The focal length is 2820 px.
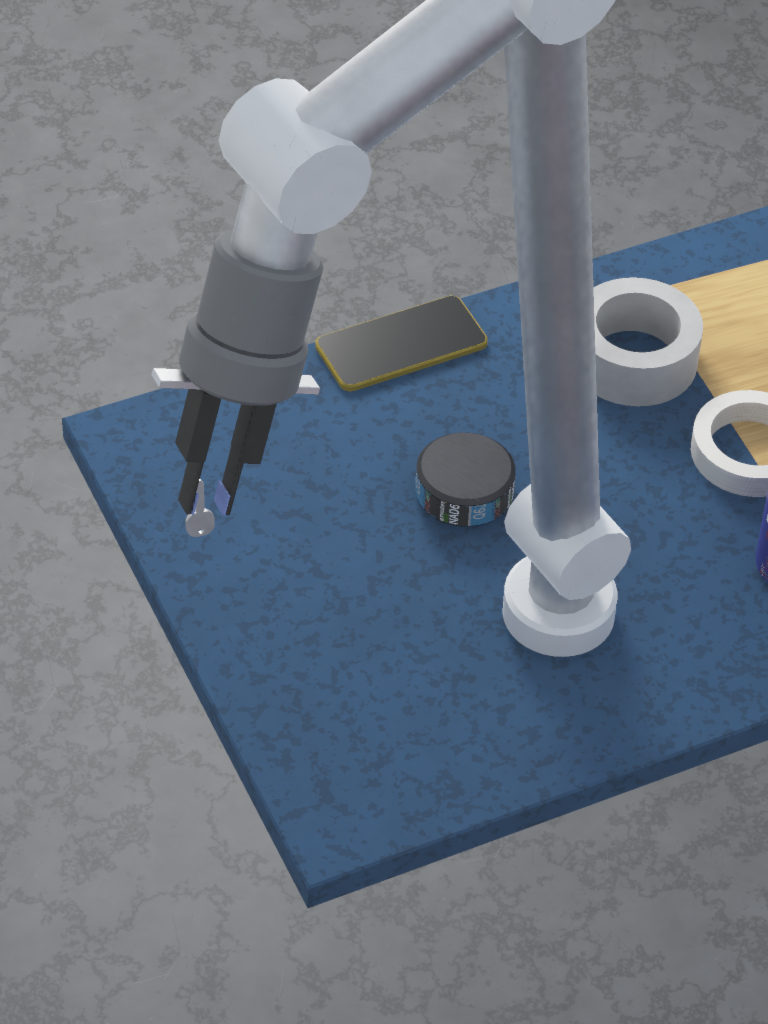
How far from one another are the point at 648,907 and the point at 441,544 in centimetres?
83.0

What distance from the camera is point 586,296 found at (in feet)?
6.621

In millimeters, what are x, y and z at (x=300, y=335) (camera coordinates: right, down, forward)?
(-56, -119, 1894)

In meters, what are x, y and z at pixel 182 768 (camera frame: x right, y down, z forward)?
(-0.228, 0.290, 3.184)

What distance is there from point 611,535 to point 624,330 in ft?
1.279

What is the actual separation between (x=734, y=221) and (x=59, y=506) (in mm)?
1093

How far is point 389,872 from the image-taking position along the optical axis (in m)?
2.191

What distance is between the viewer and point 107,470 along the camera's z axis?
2439 mm

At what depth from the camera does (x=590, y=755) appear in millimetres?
2249

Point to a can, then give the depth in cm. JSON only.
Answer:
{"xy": [465, 479], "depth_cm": 239.6}

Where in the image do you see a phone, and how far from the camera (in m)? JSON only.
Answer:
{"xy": [401, 343], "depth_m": 2.541}

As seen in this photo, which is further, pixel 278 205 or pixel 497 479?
pixel 497 479

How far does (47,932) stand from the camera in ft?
9.954

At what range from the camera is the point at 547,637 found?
2.294m

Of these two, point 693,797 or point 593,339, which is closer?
point 593,339

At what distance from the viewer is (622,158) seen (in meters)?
3.902

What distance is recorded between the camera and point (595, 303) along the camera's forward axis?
252.5 centimetres

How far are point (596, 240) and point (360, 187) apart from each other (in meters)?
1.972
